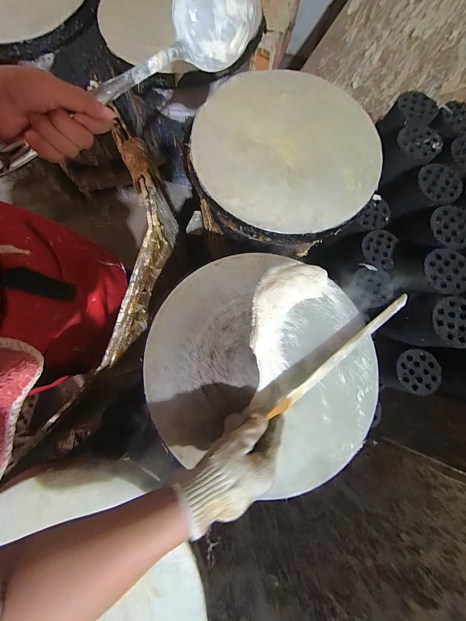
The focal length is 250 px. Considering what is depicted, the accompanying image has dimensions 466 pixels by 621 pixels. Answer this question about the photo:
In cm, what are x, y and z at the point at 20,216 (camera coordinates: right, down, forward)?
(-37.6, -17.0, 38.6)

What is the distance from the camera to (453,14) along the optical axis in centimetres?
69.0

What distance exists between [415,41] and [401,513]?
1471 millimetres

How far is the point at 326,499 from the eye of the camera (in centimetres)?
95.8

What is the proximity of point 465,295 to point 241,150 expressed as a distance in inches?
21.40

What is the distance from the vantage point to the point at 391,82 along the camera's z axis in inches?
32.65

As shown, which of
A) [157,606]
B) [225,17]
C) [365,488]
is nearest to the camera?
[225,17]

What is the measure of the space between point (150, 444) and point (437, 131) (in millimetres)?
921

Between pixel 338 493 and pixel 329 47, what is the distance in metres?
1.678

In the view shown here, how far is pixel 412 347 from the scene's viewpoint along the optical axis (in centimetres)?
62.4

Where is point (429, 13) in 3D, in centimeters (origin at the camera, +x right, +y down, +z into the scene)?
(60.3, -93.1, 72.2)

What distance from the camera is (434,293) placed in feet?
1.834

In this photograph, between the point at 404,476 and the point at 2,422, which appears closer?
the point at 2,422

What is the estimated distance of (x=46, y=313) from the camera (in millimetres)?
389

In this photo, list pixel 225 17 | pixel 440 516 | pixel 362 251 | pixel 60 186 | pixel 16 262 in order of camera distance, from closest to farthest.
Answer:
pixel 225 17
pixel 16 262
pixel 362 251
pixel 440 516
pixel 60 186

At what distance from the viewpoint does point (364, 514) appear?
0.865m

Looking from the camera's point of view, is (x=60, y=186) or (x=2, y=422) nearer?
(x=2, y=422)

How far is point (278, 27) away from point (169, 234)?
825 mm

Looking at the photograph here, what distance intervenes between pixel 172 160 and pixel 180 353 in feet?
2.220

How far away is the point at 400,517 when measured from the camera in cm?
83.5

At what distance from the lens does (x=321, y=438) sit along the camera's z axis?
0.425 meters

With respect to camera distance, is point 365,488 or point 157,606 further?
point 365,488

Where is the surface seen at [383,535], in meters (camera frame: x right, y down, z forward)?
(0.401, 0.601, 0.791)
